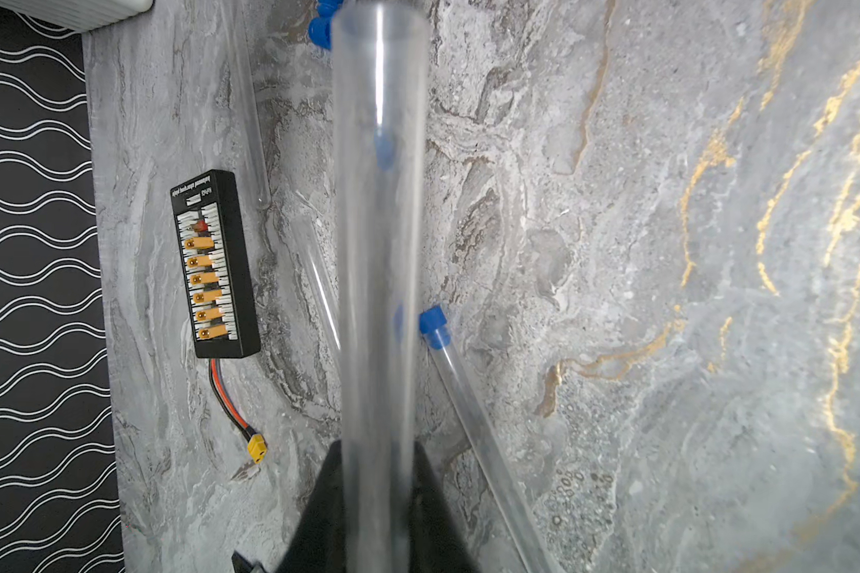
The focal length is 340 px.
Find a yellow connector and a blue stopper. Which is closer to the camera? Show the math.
Yellow connector: pixel (255, 447), depth ≈ 28.8 cm
Blue stopper: pixel (433, 321), depth ≈ 19.0 cm
Compare the depths: 19.0 < 28.8
Answer: blue stopper
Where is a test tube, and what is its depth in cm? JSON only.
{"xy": [382, 445], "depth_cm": 7.6}
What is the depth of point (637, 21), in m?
0.14
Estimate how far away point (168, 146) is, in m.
0.34
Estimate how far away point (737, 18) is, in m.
0.13
